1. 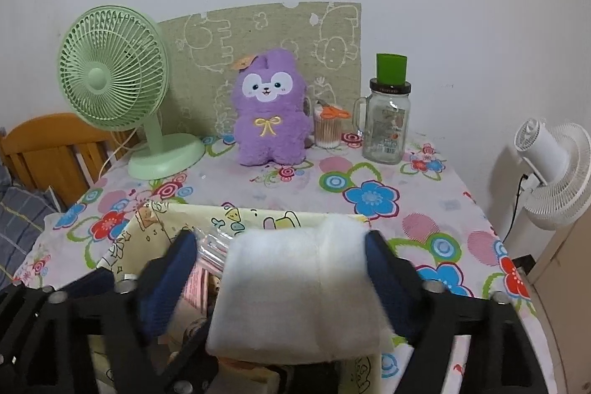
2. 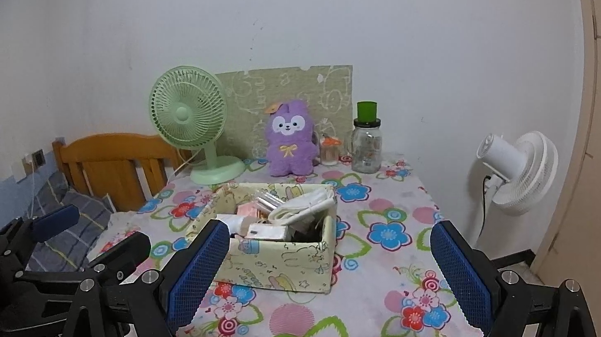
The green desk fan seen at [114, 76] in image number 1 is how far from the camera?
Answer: 30.6 centimeters
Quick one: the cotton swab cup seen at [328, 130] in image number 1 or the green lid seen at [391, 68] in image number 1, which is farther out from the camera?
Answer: the cotton swab cup
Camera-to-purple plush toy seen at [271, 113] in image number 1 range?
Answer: 42.7 centimeters
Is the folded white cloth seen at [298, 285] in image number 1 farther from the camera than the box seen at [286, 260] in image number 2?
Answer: no
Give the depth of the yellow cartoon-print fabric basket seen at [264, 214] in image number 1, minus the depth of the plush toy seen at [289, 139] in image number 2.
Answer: -47.9 centimeters
